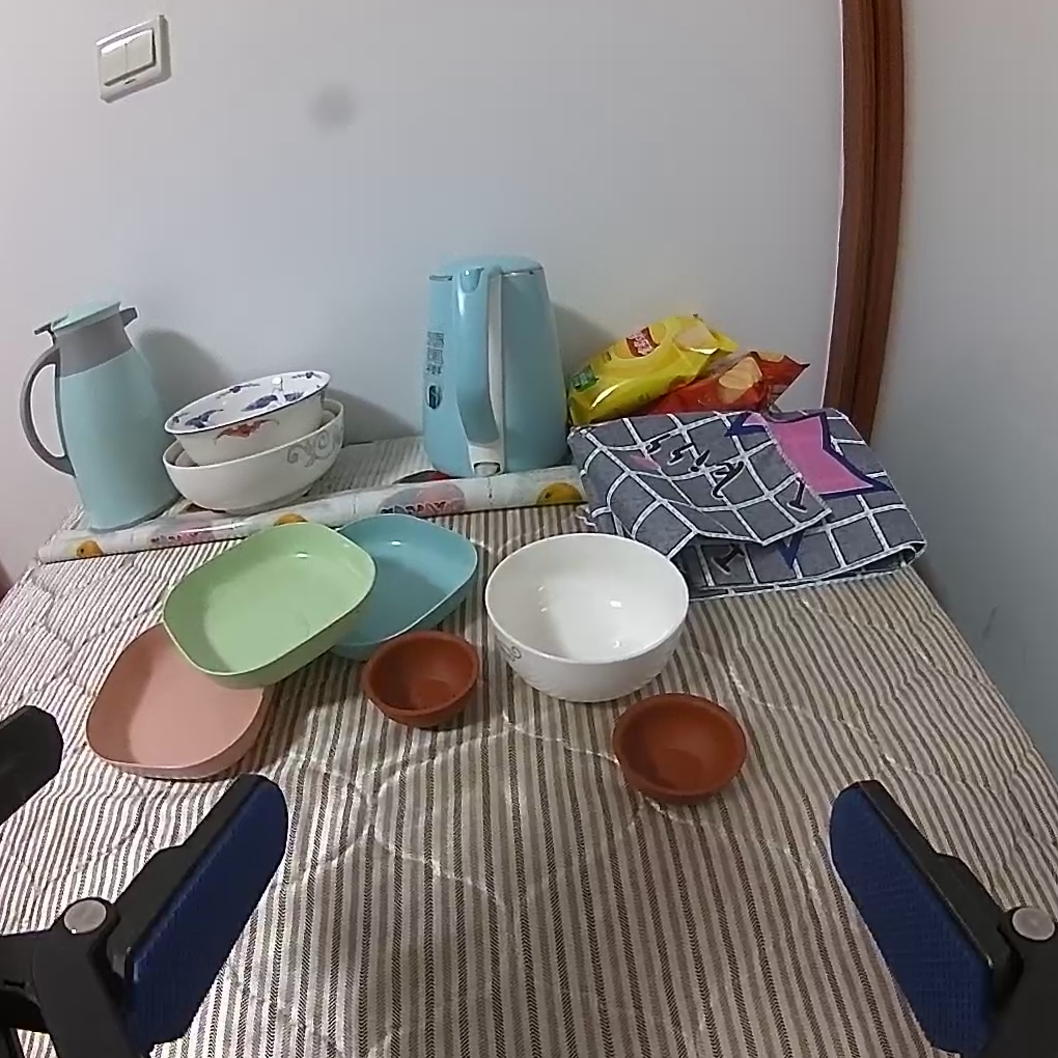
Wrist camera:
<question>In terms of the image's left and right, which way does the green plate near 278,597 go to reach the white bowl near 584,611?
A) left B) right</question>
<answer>B)</answer>
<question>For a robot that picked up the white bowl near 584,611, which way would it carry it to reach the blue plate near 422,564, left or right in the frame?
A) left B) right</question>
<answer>A)</answer>
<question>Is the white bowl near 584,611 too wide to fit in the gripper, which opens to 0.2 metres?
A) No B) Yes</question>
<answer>A)</answer>
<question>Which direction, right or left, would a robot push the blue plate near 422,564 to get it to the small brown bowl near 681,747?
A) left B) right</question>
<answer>B)</answer>
